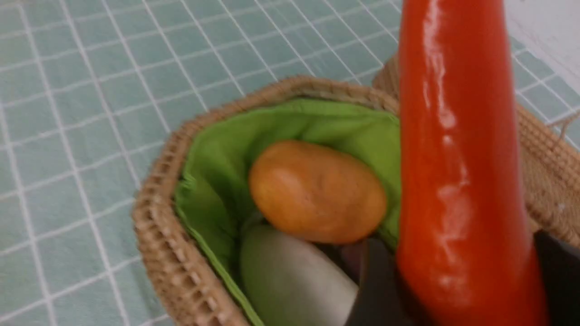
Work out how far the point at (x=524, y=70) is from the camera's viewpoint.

The point at (x=524, y=70) appears at a camera distance of 53.8cm.

